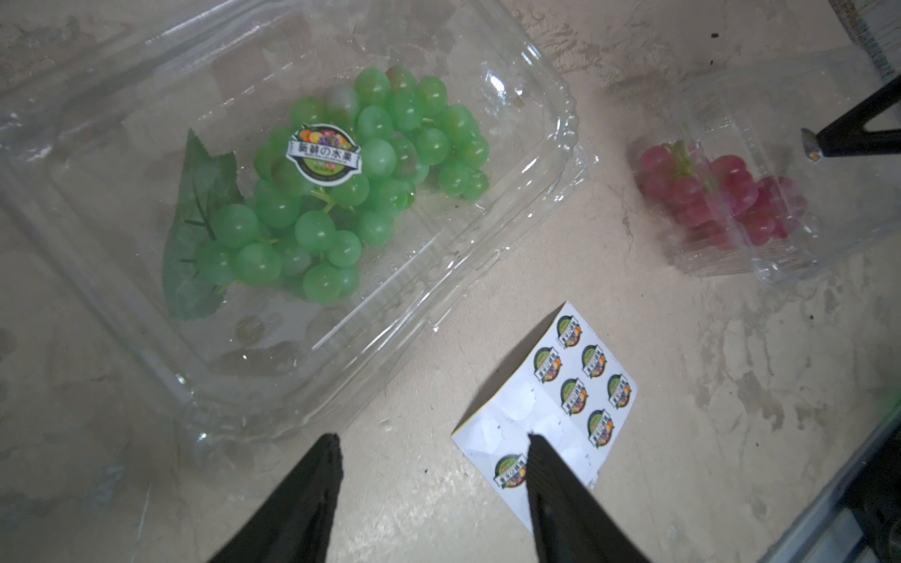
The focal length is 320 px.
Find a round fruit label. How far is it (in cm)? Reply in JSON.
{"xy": [324, 151], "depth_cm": 11.0}
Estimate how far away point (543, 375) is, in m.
0.198
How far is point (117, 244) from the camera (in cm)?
16.5
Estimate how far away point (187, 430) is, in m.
0.158
